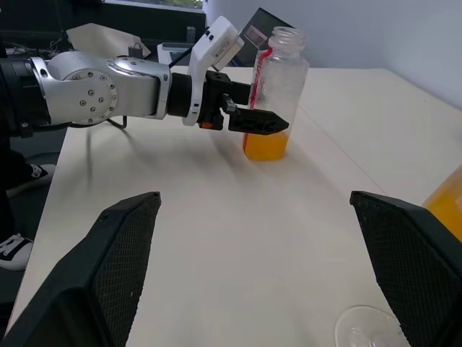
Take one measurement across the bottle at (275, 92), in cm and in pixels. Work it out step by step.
Physical size ≈ 16.1 cm
Edge pixels: (262, 160), (289, 27)
Size in pixels = √((289 − 262)² + (160 − 27)²) = 136 px
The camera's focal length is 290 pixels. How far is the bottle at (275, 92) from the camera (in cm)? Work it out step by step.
Depth = focal length × physical size / size in pixels = 290 × 16.1 / 136 = 34.3 cm
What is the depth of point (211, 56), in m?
0.309
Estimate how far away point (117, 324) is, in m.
0.066
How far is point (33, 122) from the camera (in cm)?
26.1
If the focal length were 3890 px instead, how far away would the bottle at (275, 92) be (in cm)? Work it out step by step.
Depth = focal length × physical size / size in pixels = 3890 × 16.1 / 136 = 460.5 cm
